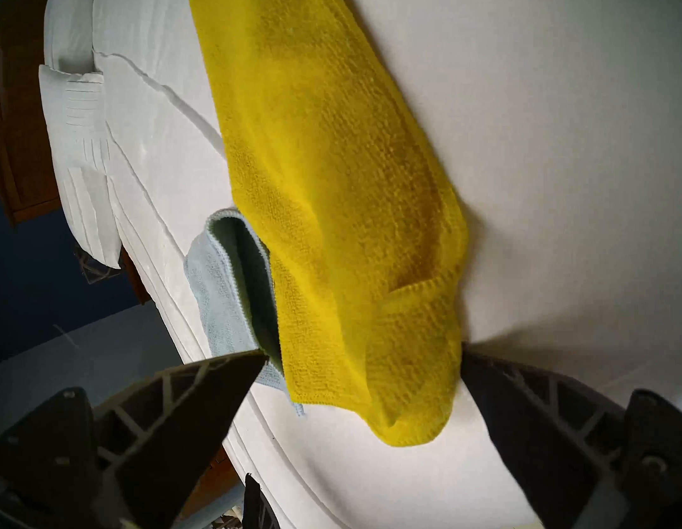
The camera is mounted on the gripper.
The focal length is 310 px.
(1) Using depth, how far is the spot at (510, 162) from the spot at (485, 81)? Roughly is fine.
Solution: 1 inch
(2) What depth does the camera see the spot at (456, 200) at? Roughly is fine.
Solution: 4 inches
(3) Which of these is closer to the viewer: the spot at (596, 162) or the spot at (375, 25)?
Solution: the spot at (596, 162)
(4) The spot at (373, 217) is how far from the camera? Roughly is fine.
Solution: 4 inches
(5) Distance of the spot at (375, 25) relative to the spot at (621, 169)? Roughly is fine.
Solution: 3 inches
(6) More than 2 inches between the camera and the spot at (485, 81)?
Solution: yes
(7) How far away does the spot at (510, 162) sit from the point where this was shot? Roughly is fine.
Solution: 3 inches
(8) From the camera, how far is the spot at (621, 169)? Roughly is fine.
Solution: 2 inches
